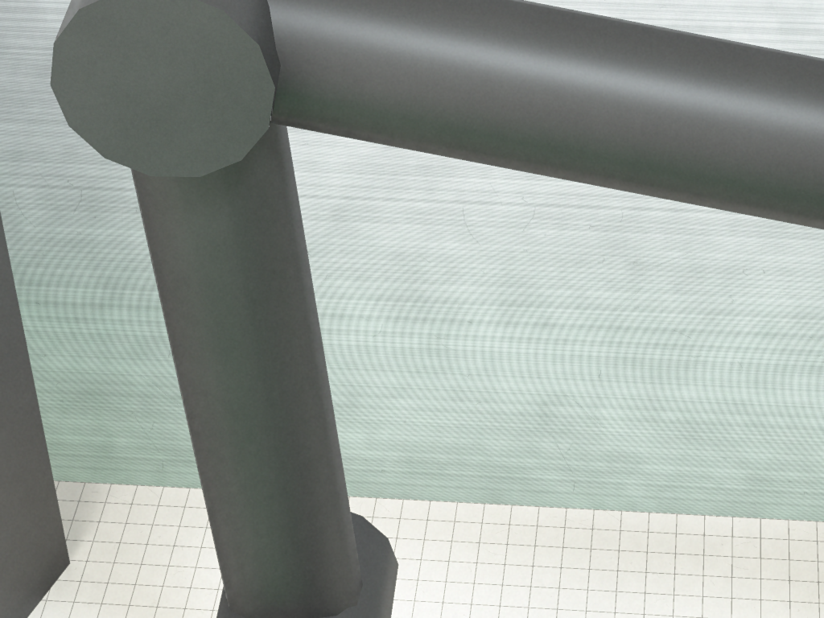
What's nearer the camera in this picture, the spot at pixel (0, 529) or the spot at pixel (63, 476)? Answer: spot at pixel (0, 529)
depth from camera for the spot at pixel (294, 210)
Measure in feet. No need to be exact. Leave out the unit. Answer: 4
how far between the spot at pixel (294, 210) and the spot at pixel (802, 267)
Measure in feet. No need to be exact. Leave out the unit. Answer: 2
